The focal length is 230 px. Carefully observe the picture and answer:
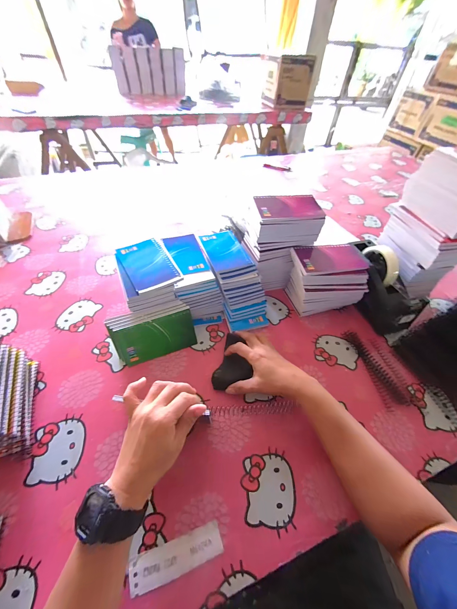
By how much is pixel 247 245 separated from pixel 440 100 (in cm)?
236.8

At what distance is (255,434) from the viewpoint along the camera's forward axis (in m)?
0.363

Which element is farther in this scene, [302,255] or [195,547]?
[302,255]

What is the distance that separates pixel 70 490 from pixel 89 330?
0.259 m

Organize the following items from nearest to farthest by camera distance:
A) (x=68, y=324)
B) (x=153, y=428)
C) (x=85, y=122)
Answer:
(x=153, y=428), (x=68, y=324), (x=85, y=122)

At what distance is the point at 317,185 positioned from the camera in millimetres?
982

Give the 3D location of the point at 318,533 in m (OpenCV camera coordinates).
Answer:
(0.114, 0.290, 0.295)

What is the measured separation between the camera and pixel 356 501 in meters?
0.293

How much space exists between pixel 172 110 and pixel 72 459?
2.124m

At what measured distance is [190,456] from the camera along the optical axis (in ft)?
1.118

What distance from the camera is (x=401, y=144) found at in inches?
76.99

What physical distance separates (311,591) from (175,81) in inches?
113.93

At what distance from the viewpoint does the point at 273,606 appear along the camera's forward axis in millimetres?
309

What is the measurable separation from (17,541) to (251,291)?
47.8 centimetres

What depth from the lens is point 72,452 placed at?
0.336 meters

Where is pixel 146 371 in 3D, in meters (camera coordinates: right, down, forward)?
(-0.148, 0.121, 0.421)

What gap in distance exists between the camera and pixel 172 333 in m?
0.432

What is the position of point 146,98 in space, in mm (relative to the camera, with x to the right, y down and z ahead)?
(-711, -1781, 2015)

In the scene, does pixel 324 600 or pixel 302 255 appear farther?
pixel 302 255

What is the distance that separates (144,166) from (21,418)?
88.80 inches

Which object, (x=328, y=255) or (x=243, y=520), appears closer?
(x=243, y=520)

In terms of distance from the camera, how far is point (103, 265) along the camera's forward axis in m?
0.587

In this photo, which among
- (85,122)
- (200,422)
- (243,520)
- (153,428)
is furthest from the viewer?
(85,122)
